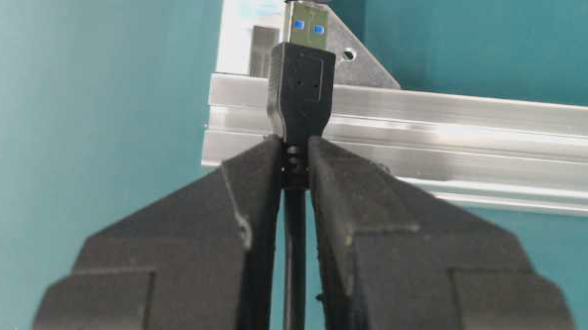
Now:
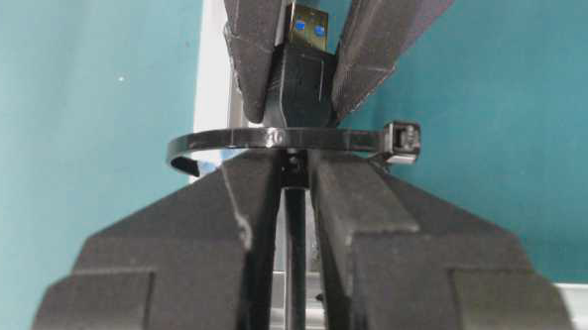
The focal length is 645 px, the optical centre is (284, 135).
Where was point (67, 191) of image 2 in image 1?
[110, 29]
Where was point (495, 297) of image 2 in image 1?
on the gripper
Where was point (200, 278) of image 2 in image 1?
on the gripper
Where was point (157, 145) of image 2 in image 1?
out of view
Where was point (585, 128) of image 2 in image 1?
out of view
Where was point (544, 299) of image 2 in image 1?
on the gripper
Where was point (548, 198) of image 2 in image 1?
[558, 56]
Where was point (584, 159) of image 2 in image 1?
out of view
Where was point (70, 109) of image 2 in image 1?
out of view
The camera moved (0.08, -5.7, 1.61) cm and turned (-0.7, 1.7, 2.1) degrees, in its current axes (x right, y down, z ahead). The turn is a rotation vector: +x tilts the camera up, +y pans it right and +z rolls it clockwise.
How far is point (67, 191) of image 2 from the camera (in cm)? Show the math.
In image 1: (110, 29)
Lens distortion: small
Corrected for the turn = (110, 29) rotated by (0.7, -1.7, -2.1) degrees = (85, 27)
Parallax in y = 27 - 191 = -164 px
Pixels from centre = 27 - 135 = -108 px
Depth = (focal length × move down - pixels from centre × move ahead) / parallax = (645 × (-5.7) - (-108) × 1.61) / (-164) = (-3676.5 - (-173.88)) / (-164) = -3502.62 / (-164) = 21.4 cm
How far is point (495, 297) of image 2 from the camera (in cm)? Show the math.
In image 1: it moves with the camera, so can't triangulate
Depth ≈ 7.1 cm
